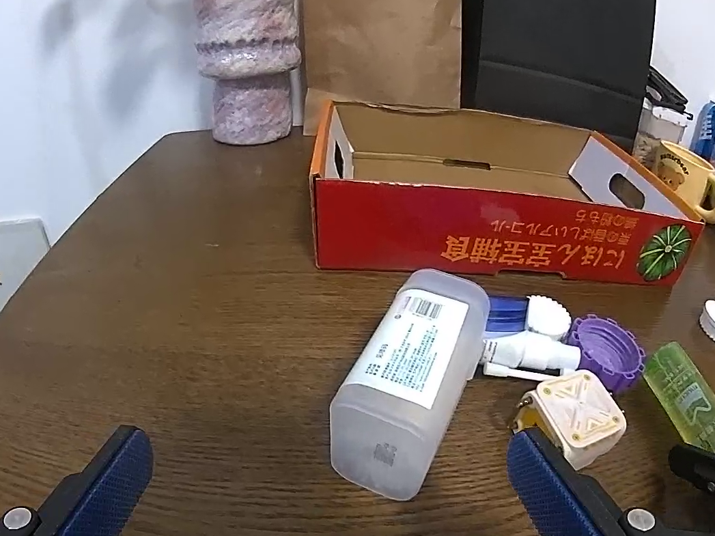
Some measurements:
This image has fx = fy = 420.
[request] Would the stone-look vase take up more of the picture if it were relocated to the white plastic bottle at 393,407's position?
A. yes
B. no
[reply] A.
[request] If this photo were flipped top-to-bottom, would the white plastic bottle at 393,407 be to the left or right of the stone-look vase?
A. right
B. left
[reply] A.
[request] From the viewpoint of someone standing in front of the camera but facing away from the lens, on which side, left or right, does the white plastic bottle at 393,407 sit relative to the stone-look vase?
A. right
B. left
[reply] A.
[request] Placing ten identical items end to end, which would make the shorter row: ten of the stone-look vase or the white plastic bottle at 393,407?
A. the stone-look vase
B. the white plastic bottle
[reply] B.
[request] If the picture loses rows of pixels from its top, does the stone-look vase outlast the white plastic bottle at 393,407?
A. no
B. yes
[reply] A.
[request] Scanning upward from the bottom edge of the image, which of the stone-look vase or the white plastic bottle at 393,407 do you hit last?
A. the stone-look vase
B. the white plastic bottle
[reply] A.
